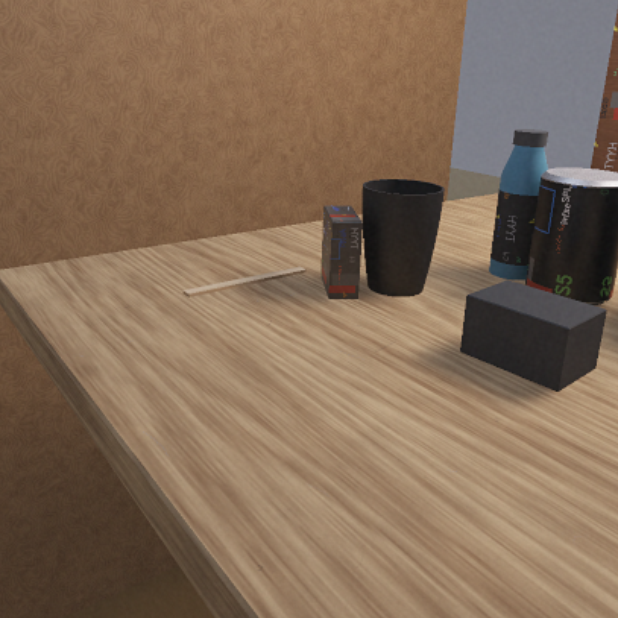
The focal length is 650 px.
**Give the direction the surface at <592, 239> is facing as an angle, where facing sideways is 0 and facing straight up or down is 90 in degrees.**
0

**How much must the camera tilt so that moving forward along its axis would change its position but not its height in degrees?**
22

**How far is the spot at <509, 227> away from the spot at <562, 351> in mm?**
228

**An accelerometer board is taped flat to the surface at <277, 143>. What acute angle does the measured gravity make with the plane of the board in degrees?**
0

